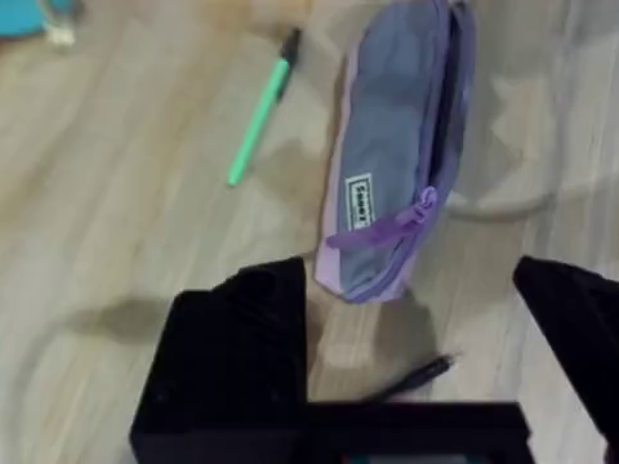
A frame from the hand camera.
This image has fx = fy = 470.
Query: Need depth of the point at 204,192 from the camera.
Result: It's roughly 13.8 in from the lens.
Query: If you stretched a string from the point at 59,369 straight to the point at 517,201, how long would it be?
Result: Looks like 14.6 in.
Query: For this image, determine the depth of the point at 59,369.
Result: 12.1 in.
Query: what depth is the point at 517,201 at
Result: 15.7 in from the camera.
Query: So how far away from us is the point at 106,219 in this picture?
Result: The camera is 13.2 in from the point at 106,219.
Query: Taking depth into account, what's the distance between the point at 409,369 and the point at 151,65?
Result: Just about 12.0 in.
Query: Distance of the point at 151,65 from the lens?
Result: It's about 14.4 in away.
